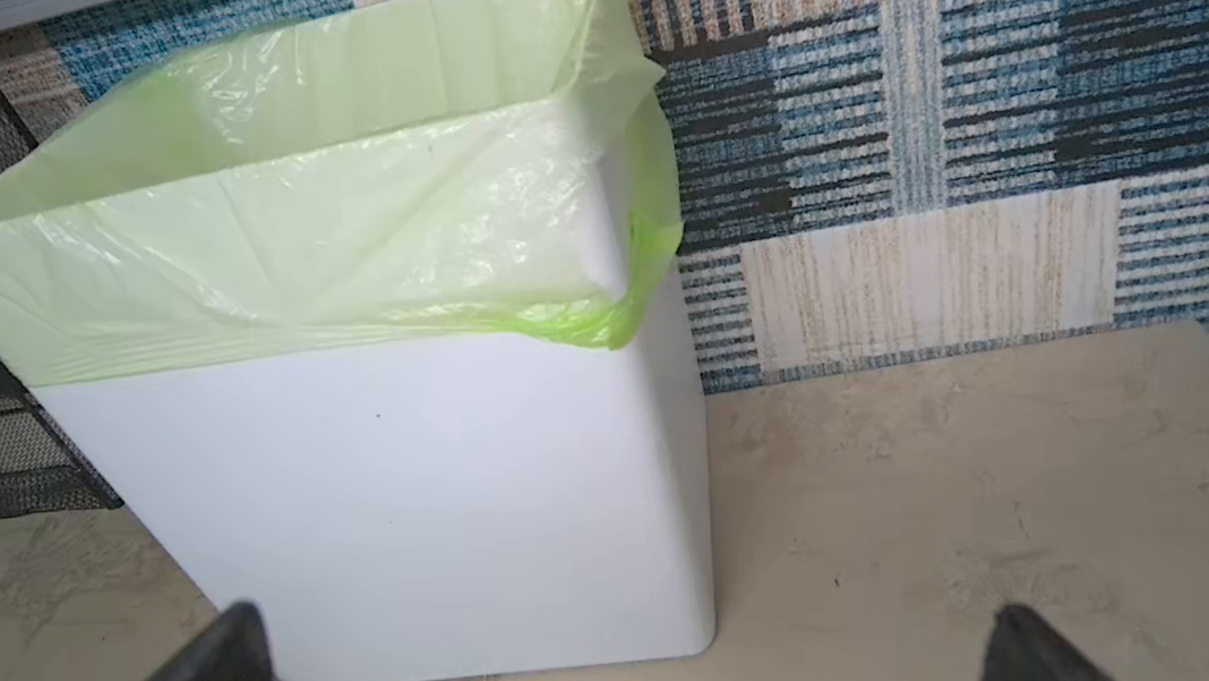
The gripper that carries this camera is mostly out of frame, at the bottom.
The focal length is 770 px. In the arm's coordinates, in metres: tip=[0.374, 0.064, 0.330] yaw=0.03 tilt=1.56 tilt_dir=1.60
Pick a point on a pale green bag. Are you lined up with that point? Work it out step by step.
Pale green bag: at (328, 184)
Where the gripper would land if lowered vertically: below the image
Error right in the image: about -0.107 m
Error up in the image: about 0.191 m
Image right, in the arm's axes = (cos(yaw), sin(yaw)) = (cos(0.03), sin(0.03)) = (1.000, 0.030)
Image up, in the arm's axes = (-sin(yaw), cos(yaw)) = (-0.030, 1.000)
Move = error right * image right + error up * image up = -0.107 * (1.000, 0.030) + 0.191 * (-0.030, 1.000) = (-0.113, 0.188) m
Goal = tip + move = (0.374, 0.064) + (-0.113, 0.188) = (0.261, 0.252) m
Length of the move = sqrt((-0.113)^2 + 0.188^2) = 0.219 m
Lined up (within 0.02 m)? 0.219 >= 0.02, so no
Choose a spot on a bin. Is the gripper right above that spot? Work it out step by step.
Bin: at (314, 278)
Where the gripper would land if lowered vertically: below the image
Error right in the image: about -0.130 m
Error up in the image: about 0.194 m
Image right, in the arm's axes = (cos(yaw), sin(yaw)) = (cos(0.03), sin(0.03)) = (1.000, 0.030)
Image up, in the arm's axes = (-sin(yaw), cos(yaw)) = (-0.030, 1.000)
Move = error right * image right + error up * image up = -0.130 * (1.000, 0.030) + 0.194 * (-0.030, 1.000) = (-0.136, 0.190) m
Goal = tip + move = (0.374, 0.064) + (-0.136, 0.190) = (0.238, 0.254) m
Length of the move = sqrt((-0.136)^2 + 0.190^2) = 0.234 m
Lined up (within 0.02 m)? 0.234 >= 0.02, so no
